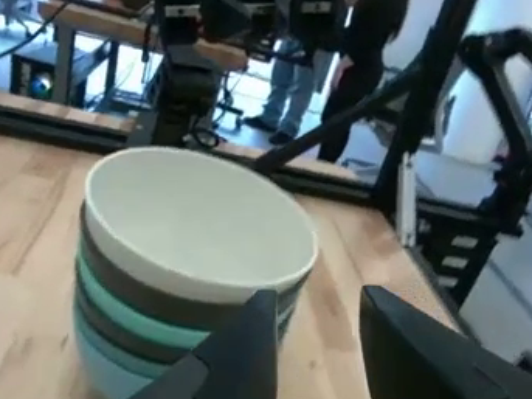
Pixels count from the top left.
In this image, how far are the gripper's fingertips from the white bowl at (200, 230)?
About 271 millimetres straight-line.
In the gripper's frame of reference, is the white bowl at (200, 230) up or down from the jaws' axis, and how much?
Shift 78 millimetres down.
